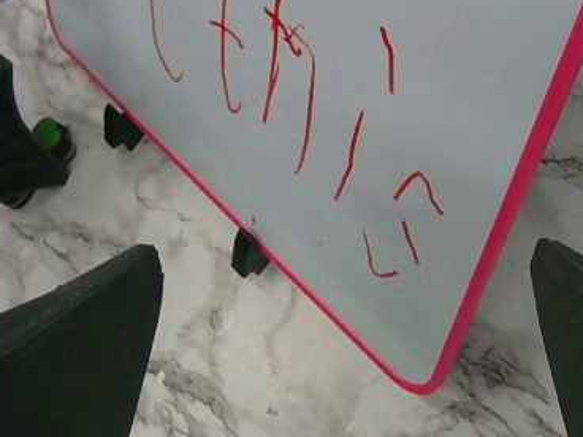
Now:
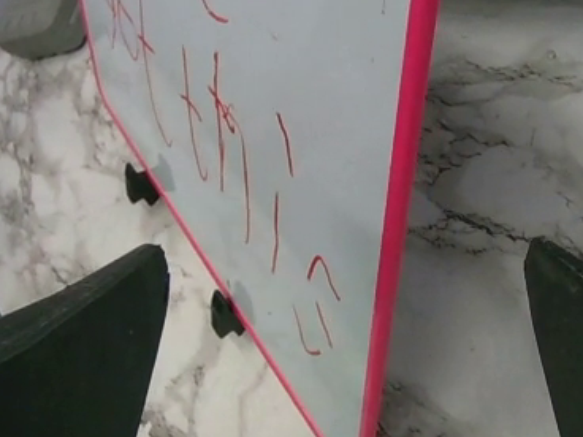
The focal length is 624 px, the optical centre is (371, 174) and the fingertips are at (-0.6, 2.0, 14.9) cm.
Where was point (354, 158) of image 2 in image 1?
[499, 65]
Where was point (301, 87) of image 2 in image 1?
out of view
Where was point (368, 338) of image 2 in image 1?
[480, 248]
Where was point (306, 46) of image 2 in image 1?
out of view
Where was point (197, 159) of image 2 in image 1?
[226, 90]
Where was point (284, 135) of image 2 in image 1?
[388, 50]
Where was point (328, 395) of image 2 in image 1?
[401, 314]
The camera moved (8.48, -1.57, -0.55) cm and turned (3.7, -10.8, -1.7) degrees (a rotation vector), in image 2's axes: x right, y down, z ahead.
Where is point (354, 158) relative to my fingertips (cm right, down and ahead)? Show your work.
In image 1: (499, 65)
Lens distortion: small
Without the rotation = (499, 65) rotated by (-3.7, 10.8, 1.7) degrees = (629, 107)
Disparity in x = 629 - 354 = 275 px
Pixels from centre = 629 - 371 = 258 px
Depth = (focal length * move right - pixels from centre * move ahead) / disparity = (624 * 8.48 - 258 * (-0.55)) / 275 = (5291.52 - (-141.9)) / 275 = 5433.42 / 275 = 19.8 cm
Right of the camera = (x - centre x) * depth / focal length = (354 - 371) * 19.8 / 624 = -0.5 cm
Down from the camera = (y - centre y) * depth / focal length = (158 - 174) * 19.8 / 624 = -0.5 cm
Offset = (right, down, depth) - fingertips = (-0.5, -0.5, 19.8) - (-0.6, 2.0, 14.9) = (0.1, -2.5, 4.9) cm
If I closed now, would that point be between the fingertips? no
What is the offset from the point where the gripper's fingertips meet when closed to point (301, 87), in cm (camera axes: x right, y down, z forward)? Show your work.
In image 1: out of view, so can't triangulate
Depth ~ 21.4 cm
Right of the camera = (x - centre x) * depth / focal length = (301 - 371) * 21.4 / 624 = -2.4 cm
Down from the camera = (y - centre y) * depth / focal length = (87 - 174) * 21.4 / 624 = -3.0 cm
Offset = (right, down, depth) - fingertips = (-2.4, -3.0, 21.4) - (-0.6, 2.0, 14.9) = (-1.8, -5.0, 6.5) cm
If I closed now, would that point be between the fingertips? no
